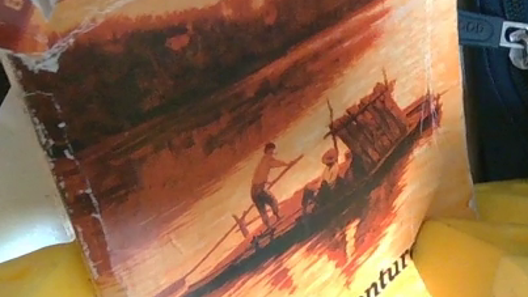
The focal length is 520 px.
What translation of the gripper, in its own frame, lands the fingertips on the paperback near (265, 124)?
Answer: Left by 0.6cm, up by 2.3cm, forward by 1.5cm.
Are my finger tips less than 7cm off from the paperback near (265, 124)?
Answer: Yes.
